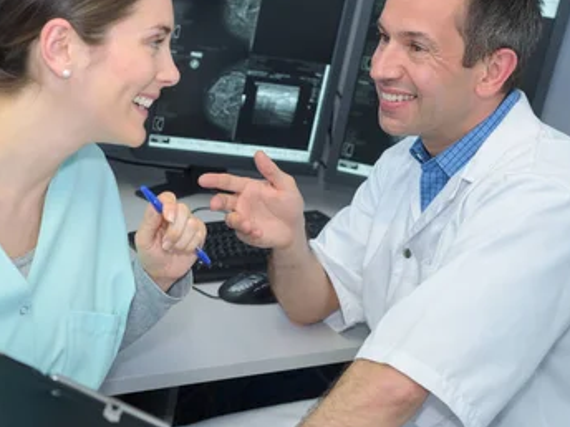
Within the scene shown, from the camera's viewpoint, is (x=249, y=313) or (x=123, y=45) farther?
(x=249, y=313)

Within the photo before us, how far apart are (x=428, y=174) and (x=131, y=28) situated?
22.9 inches

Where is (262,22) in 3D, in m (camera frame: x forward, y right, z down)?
(1.89, -0.04, -0.36)

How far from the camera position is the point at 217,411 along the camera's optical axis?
2.01 meters

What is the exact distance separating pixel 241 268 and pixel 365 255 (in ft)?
0.71

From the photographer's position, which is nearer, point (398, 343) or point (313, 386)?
point (398, 343)

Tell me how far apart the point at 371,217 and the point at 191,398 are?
59 cm

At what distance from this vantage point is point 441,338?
1.21m

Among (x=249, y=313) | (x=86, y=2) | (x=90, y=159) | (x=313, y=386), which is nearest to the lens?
(x=86, y=2)

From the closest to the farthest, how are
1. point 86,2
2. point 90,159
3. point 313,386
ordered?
1. point 86,2
2. point 90,159
3. point 313,386

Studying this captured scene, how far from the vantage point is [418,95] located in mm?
1517

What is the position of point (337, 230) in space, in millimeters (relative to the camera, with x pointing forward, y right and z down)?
(1715, 89, 30)

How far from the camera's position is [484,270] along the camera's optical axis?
1247 millimetres

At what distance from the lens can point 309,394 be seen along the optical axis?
80.6 inches

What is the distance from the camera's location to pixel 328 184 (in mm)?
2137

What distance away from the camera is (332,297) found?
1640 mm

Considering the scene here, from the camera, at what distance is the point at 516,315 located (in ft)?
4.05

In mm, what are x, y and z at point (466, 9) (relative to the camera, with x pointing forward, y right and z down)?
(1476, 264, -299)

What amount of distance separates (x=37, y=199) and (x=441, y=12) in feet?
2.14

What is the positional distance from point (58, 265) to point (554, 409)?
706 millimetres

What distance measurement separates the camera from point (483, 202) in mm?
1340

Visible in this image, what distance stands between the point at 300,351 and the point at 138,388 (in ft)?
0.95

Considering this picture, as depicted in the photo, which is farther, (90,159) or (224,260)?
(224,260)
